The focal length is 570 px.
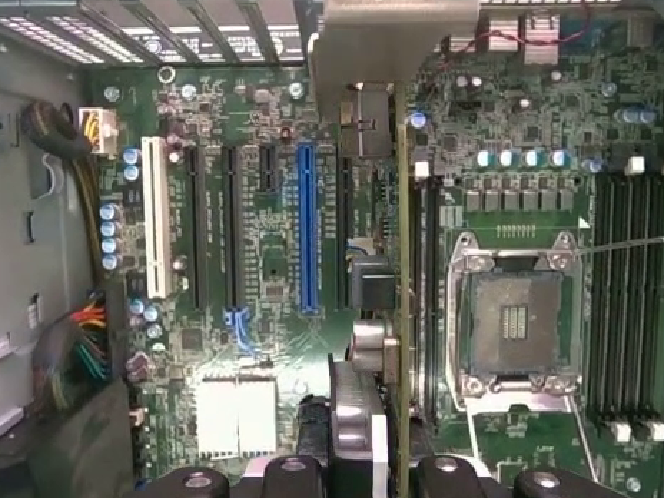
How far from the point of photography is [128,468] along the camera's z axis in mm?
301

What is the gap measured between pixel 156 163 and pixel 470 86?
0.565 feet

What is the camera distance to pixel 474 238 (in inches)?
12.33

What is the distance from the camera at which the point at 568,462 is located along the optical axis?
329 mm

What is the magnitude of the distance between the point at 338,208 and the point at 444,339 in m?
0.096

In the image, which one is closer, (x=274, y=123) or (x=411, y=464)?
(x=411, y=464)

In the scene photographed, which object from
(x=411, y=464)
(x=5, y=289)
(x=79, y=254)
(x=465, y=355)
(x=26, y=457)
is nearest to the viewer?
(x=411, y=464)

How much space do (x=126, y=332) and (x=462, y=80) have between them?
0.227m

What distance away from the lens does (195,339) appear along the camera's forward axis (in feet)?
1.043

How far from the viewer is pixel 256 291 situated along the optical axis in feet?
1.034

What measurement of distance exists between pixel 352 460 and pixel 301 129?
0.733 ft

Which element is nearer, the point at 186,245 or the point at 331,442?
the point at 331,442

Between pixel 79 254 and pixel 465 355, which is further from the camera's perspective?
pixel 465 355

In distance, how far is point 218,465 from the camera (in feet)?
1.068

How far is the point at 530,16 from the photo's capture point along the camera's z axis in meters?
0.272

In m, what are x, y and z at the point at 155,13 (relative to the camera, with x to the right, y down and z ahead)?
(-0.068, -0.090, 0.214)

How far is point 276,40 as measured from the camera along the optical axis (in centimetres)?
25.9

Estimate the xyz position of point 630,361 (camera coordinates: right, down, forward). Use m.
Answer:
(0.168, 0.063, 0.316)

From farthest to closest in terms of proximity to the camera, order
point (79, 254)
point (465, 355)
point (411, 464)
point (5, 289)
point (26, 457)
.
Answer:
point (465, 355)
point (79, 254)
point (5, 289)
point (26, 457)
point (411, 464)

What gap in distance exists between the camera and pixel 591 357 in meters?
0.318

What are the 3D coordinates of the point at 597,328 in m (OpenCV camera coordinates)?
(0.149, 0.045, 0.317)

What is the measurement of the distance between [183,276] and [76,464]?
109 millimetres

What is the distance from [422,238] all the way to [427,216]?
0.48 inches
